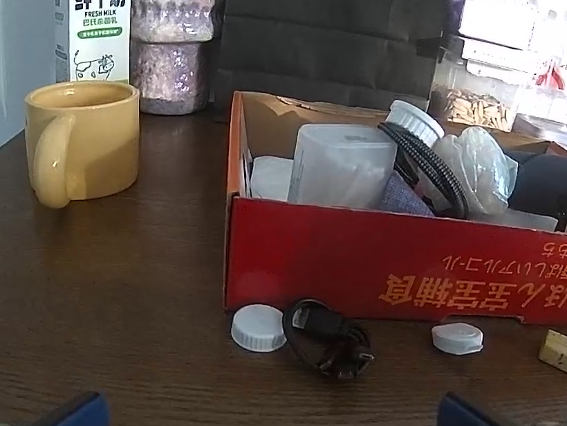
From the image, the width of the smaller white cap located at (256,327) is estimated at 2.6 cm.
Looking at the mug and the red cardboard box, what sits nearer the lens is the red cardboard box.
Between the white bottle cap located at (406,114) and the smaller white cap located at (256,327), the greater distance from the camera belongs to the white bottle cap.
